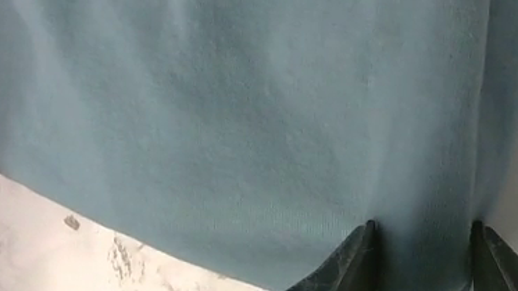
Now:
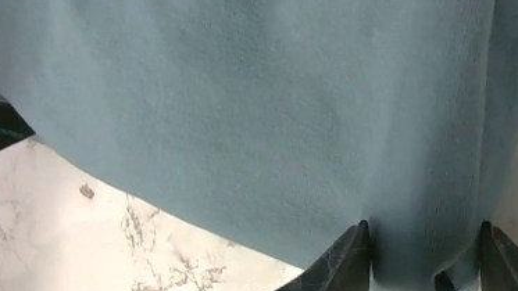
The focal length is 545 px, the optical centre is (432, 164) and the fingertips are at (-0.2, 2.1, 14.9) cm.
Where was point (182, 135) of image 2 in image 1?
[174, 176]
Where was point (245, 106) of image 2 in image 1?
[237, 148]
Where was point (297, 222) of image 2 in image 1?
[296, 255]
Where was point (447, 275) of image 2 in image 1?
out of view
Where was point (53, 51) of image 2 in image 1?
[37, 91]
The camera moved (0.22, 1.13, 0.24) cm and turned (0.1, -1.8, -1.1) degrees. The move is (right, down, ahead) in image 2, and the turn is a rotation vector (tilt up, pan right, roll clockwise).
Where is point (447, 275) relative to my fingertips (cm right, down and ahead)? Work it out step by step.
Same point in image 1: out of view, so can't triangulate
Estimated depth ≈ 14.7 cm
Right of the camera = (x − centre x) × depth ÷ focal length = (447 − 432) × 14.7 ÷ 545 = 0.4 cm
Down from the camera = (y − centre y) × depth ÷ focal length = (275 − 164) × 14.7 ÷ 545 = 3.0 cm
From the fingertips = (right, down, depth) − fingertips = (0.4, 3.0, 14.7) − (-0.2, 2.1, 14.9) = (0.6, 0.9, -0.2) cm
Between the fingers? yes
